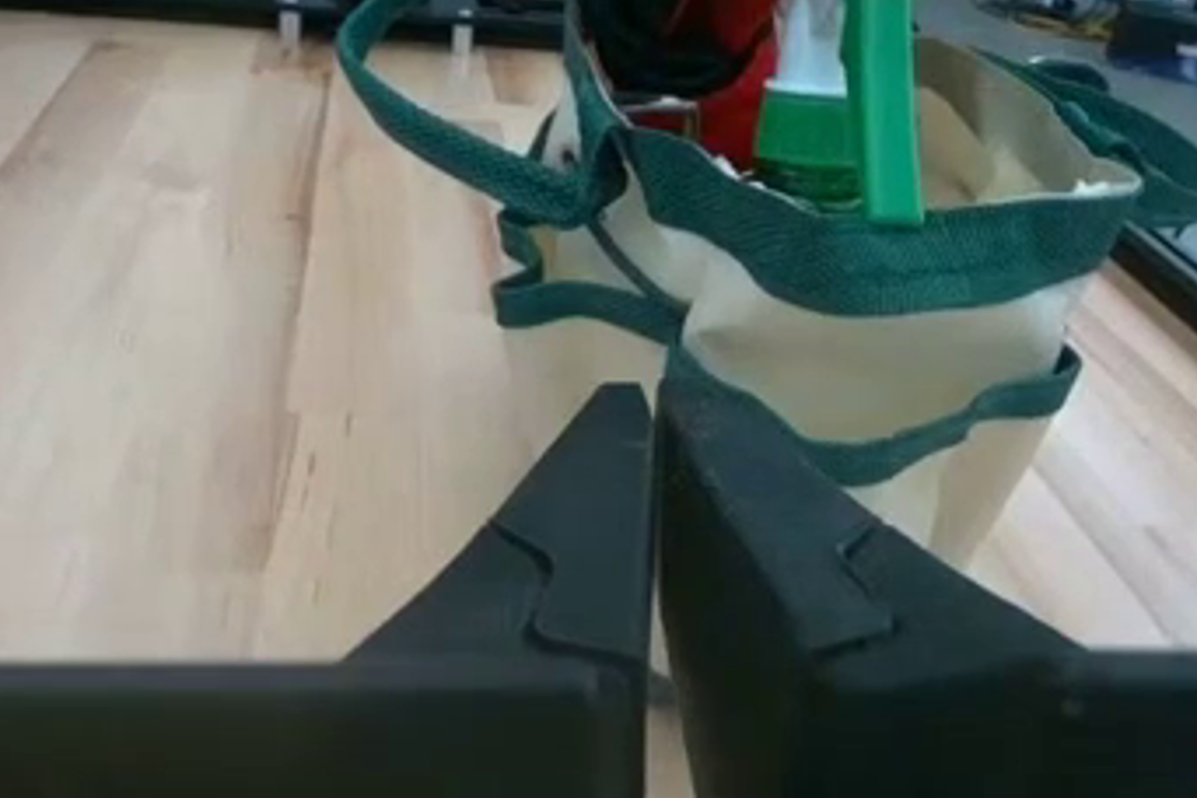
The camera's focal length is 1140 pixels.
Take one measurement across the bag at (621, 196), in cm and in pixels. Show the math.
True span: about 16.3 cm
Edge pixels: (373, 116), (1062, 338)
Span in the image = sqrt((1062 - 373)^2 + (338 - 116)^2) = 724 px
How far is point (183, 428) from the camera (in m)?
0.359
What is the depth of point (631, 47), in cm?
27.6
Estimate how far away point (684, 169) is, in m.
0.220
